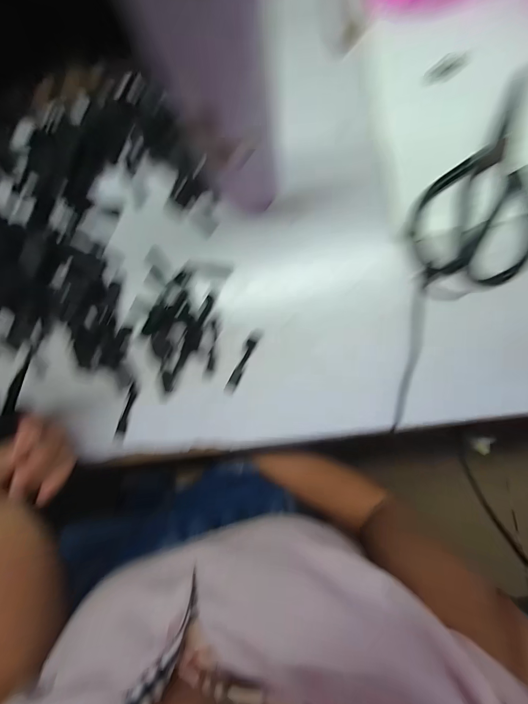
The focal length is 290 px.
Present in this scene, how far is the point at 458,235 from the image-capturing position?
0.823 feet

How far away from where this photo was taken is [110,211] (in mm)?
287

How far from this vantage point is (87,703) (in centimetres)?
16.3

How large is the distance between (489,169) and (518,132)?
0.03 meters

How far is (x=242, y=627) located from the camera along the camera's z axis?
7.45 inches

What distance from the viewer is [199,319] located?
0.27m

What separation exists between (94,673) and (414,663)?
0.607ft

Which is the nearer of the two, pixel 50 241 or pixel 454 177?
pixel 454 177

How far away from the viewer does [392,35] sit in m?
0.25

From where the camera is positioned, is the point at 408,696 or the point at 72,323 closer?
the point at 408,696

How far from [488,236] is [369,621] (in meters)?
0.30

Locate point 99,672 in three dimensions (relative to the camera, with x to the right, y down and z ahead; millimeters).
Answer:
(-98, 191, 175)

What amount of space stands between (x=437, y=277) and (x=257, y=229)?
6.47 inches

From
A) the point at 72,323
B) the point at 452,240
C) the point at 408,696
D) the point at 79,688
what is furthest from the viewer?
the point at 72,323

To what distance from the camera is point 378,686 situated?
0.501 ft

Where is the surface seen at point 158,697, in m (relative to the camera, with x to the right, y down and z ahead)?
(-0.056, 0.185, 0.157)

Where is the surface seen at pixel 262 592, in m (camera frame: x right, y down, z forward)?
(-0.001, 0.168, 0.205)

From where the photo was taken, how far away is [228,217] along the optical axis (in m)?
0.28

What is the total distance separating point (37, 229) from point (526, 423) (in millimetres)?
1947

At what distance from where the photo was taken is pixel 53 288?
0.938ft

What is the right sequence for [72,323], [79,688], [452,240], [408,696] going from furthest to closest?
[72,323], [452,240], [79,688], [408,696]

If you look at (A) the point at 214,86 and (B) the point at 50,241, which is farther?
(B) the point at 50,241
